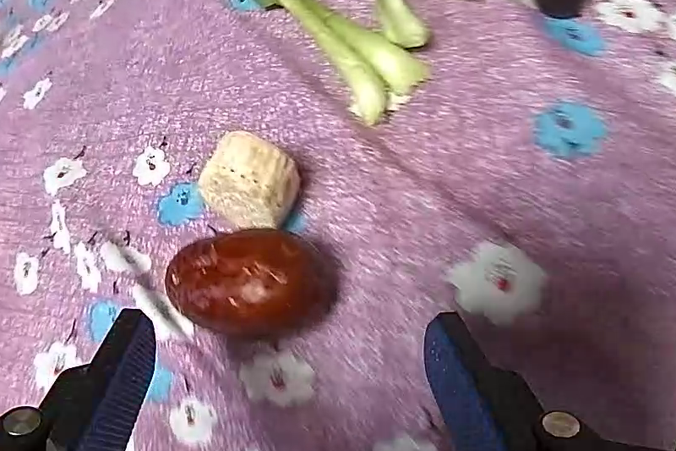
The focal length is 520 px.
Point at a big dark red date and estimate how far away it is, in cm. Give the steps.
Location: (250, 284)
Edges: (249, 230), (249, 338)
Apparent span = 338 - 230 = 108 px
Physical span ≈ 3.0 cm
Distance from the camera = focal length · physical span / apparent span = 520 · 3.0 / 108 = 14.4 cm
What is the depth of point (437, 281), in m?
0.14
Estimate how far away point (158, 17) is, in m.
0.27
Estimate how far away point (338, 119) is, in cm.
18.1
